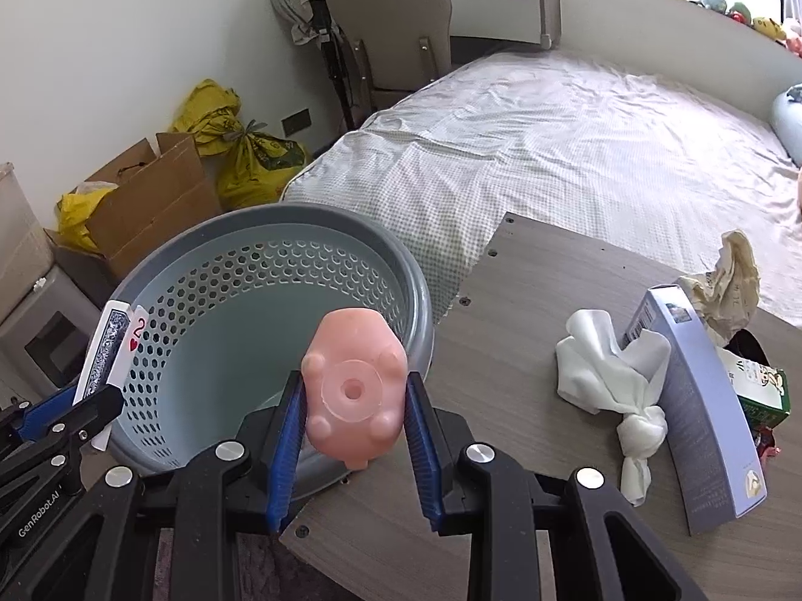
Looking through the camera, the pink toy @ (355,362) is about 10.5 cm away.
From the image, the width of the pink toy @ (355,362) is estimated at 2.8 cm.
